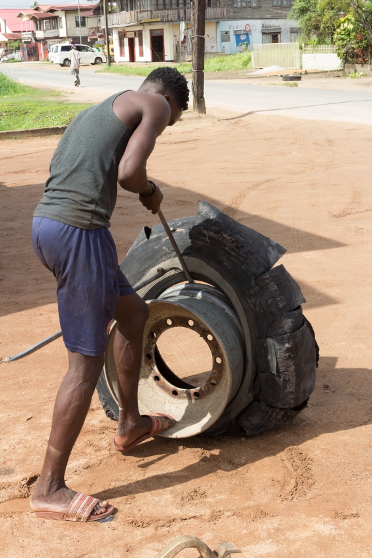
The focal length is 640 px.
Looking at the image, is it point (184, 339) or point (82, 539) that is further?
point (184, 339)

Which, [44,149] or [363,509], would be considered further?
[44,149]

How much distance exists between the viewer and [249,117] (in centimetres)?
1690

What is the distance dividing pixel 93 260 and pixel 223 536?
125 cm

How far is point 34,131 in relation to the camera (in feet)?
53.5

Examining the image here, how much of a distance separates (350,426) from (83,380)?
156cm

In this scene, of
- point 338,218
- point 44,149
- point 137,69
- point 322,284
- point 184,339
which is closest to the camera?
point 184,339

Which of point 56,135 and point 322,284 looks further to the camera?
point 56,135

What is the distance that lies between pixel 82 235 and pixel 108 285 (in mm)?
241

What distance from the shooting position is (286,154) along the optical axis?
12.2m

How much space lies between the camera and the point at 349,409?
12.1 ft

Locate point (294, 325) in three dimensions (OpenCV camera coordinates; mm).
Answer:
(542, 232, 3217)

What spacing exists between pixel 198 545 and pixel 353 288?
370 centimetres

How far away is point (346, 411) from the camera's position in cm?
366

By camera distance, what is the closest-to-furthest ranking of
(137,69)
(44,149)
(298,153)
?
(298,153) → (44,149) → (137,69)

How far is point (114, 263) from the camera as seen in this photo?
2.83 meters

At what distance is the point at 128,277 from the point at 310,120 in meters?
12.9

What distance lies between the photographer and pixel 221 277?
132 inches

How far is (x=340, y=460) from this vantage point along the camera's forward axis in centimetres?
317

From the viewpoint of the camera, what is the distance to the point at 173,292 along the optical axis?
3.56 meters

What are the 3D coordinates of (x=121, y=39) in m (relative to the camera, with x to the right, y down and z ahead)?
(-6.24, -23.07, 62.18)

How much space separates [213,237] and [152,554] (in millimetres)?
1565

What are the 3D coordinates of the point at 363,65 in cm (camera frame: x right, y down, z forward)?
(806, -966, 2926)
